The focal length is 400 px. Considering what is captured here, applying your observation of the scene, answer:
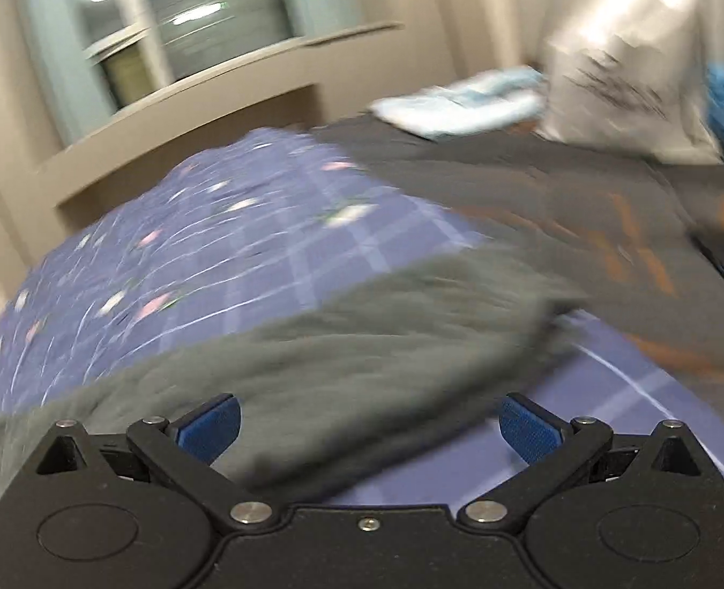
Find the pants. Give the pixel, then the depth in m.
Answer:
[365, 338], 0.216 m

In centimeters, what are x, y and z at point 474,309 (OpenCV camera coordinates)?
(5.9, 0.8, 20.7)

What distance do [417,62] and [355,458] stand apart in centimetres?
197.0

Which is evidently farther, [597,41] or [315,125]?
[315,125]

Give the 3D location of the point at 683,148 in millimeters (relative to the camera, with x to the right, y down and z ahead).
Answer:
(486, -226, 434)

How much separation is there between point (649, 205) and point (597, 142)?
0.224m

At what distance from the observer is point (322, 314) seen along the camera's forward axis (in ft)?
0.798

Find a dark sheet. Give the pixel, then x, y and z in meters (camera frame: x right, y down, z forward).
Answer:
[580, 199], at (0.251, -0.111, 0.407)

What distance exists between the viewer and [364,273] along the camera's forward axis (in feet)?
1.085

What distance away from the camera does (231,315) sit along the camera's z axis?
0.336 meters

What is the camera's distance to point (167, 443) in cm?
7.6

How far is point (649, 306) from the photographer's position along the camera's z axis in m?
0.242

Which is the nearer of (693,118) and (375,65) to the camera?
(693,118)

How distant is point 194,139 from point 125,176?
0.398 meters

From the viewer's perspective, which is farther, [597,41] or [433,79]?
[433,79]

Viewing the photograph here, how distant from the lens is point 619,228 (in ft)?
1.110

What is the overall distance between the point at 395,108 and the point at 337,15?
1306 millimetres

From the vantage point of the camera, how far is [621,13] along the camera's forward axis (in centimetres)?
37.2

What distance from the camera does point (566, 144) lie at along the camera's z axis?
0.569 m
